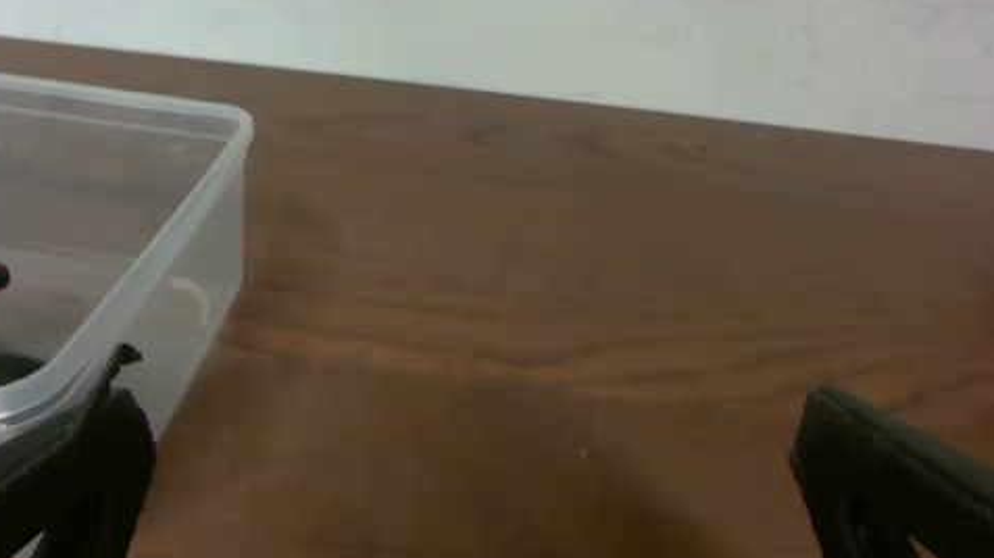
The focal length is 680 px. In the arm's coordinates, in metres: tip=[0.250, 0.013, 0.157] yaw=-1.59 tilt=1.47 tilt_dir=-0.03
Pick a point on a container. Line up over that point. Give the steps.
Container: at (63, 180)
Where the gripper would land: below the picture
Gap right in the picture: about -0.196 m
Gap up in the picture: about 0.231 m
Picture right, in the arm's axes = (cos(yaw), sin(yaw)) = (cos(-1.59), sin(-1.59)) = (-0.019, -1.000)
Picture up, in the arm's axes = (-sin(yaw), cos(yaw)) = (1.000, -0.019)
Move = gap right * picture right + gap up * picture up = -0.196 * (-0.019, -1.000) + 0.231 * (1.000, -0.019) = (0.235, 0.192) m
New position = tip + move = (0.250, 0.013) + (0.235, 0.192) = (0.485, 0.205) m
Length of the move = sqrt(0.235^2 + 0.192^2) = 0.303 m
Lined up before the move (within 0.02 m)? 0.303 >= 0.02, so no
